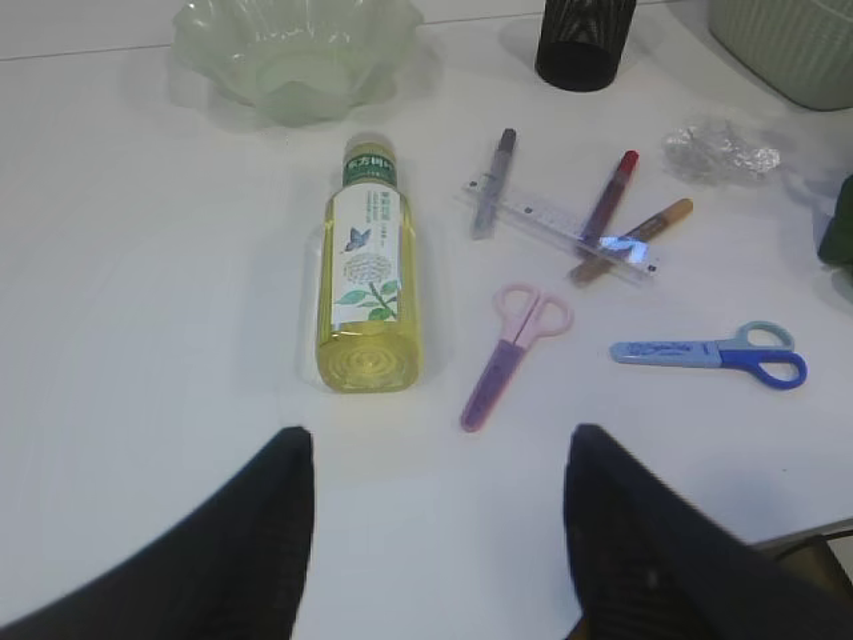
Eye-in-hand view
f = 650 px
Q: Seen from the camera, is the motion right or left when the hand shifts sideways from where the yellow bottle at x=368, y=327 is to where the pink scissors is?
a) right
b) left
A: a
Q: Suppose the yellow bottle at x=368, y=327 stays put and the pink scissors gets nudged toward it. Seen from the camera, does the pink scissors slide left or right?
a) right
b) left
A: b
